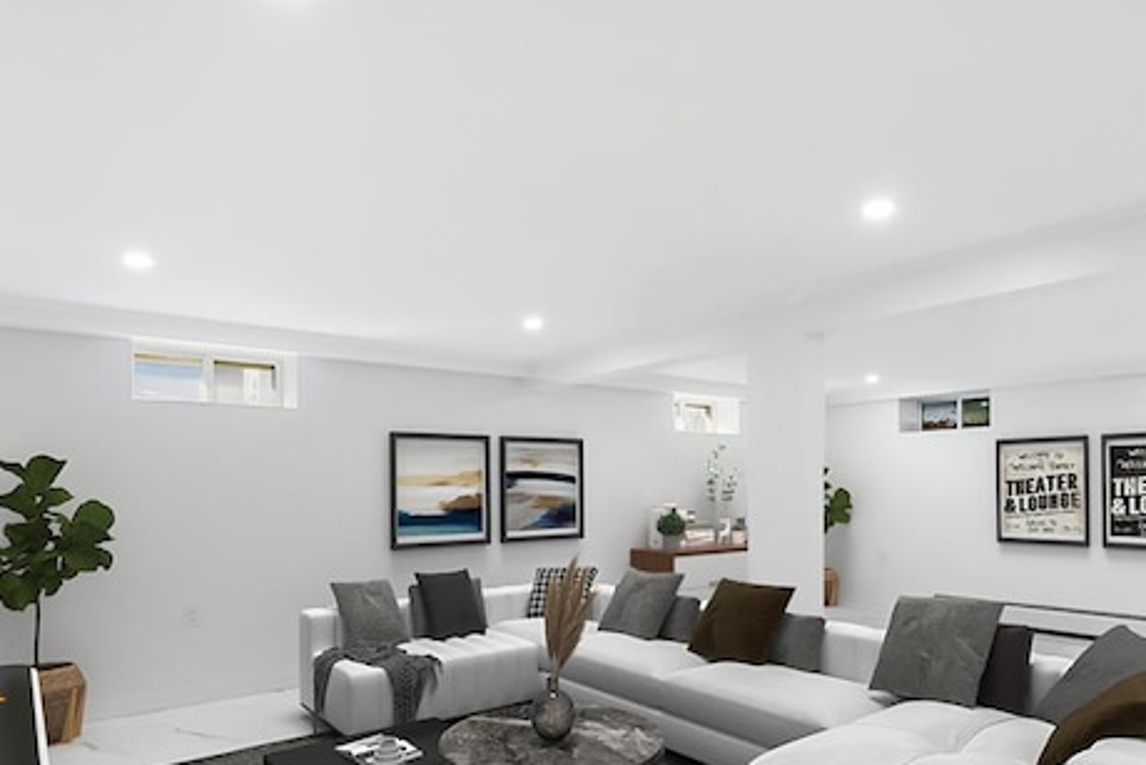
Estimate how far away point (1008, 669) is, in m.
3.17
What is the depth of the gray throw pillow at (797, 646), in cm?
388.8
